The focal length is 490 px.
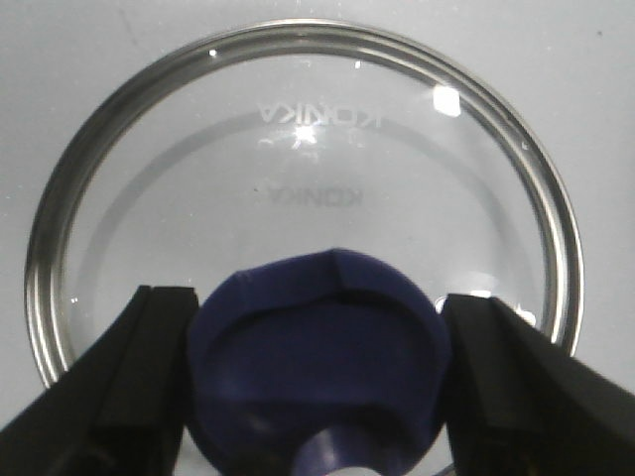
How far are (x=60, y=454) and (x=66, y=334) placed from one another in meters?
0.102

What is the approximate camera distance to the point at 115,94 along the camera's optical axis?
153mm

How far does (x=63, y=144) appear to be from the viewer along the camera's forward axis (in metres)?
0.171

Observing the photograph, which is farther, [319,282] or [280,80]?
[280,80]

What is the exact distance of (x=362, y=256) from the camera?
9.6 centimetres

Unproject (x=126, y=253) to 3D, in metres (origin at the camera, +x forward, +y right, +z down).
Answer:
(0.174, -0.068, 0.013)

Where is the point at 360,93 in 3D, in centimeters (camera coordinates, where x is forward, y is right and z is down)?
(17.1, 1.5, -4.3)

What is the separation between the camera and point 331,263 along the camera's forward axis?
9.2 centimetres

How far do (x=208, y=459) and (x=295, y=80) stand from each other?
0.402 feet

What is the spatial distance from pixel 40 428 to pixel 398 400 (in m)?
0.057

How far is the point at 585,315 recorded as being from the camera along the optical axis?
0.182m

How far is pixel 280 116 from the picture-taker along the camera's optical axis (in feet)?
0.563

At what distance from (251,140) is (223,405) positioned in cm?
10.5

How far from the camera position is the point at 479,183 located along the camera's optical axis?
0.175m

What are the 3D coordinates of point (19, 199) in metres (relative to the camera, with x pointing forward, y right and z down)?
(0.172, -0.105, -0.006)

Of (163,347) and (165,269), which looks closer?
(163,347)

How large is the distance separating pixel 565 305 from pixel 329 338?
0.108 metres

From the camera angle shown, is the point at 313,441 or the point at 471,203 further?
the point at 471,203

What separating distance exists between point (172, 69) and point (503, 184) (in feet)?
0.392

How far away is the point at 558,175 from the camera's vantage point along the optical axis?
160 millimetres

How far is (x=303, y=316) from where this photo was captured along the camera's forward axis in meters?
0.091
